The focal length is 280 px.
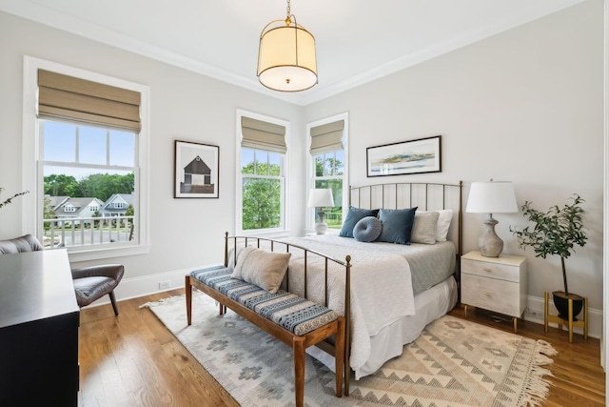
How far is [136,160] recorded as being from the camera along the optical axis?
133 inches

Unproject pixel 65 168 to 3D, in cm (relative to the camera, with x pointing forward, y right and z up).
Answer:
(296, -253, 37)

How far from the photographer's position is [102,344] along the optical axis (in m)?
2.27

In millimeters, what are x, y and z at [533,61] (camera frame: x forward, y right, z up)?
(2725, 2227, 1380)

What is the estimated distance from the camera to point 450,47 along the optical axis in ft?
10.7

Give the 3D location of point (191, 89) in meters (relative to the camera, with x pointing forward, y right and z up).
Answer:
(3.78, -1.52, 1.54)

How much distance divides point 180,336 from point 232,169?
2.45m

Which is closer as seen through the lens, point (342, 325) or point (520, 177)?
point (342, 325)

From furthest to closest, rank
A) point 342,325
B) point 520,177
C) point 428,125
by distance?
1. point 428,125
2. point 520,177
3. point 342,325

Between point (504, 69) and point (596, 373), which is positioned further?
point (504, 69)

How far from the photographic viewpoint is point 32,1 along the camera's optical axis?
103 inches

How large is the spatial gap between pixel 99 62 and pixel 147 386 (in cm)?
326

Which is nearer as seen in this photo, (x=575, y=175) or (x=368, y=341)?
(x=368, y=341)

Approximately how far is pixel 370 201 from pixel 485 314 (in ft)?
6.27

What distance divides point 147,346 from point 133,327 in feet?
1.47

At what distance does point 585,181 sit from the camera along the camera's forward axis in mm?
2459

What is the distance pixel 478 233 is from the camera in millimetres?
3094

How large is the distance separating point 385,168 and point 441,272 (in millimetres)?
1627

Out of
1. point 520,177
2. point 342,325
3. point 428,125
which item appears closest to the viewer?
point 342,325

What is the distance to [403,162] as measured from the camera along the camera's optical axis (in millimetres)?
3711

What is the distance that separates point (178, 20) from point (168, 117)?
1127mm

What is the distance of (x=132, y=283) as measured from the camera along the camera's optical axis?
3299 mm

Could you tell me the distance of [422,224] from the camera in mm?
3131
